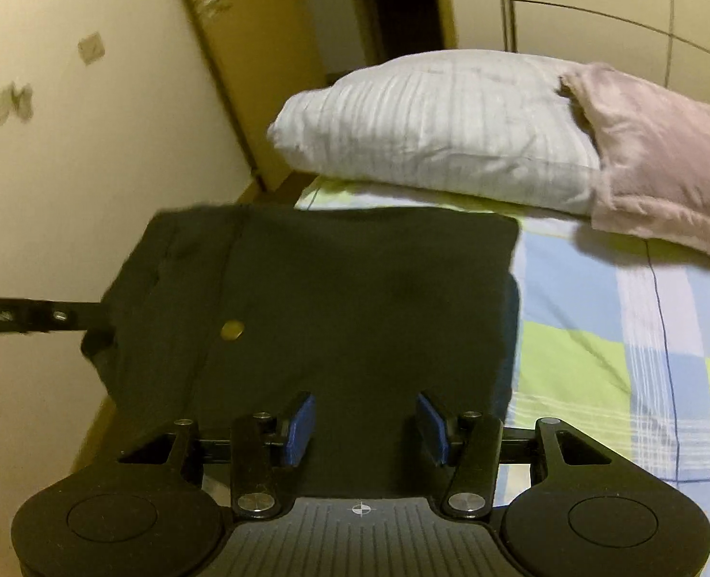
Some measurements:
Operator: how far point 350,407 from point 532,197
(Unit: mm) Format: JSON
Robot: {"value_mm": 438}
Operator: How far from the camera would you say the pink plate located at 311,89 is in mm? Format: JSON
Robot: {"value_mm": null}
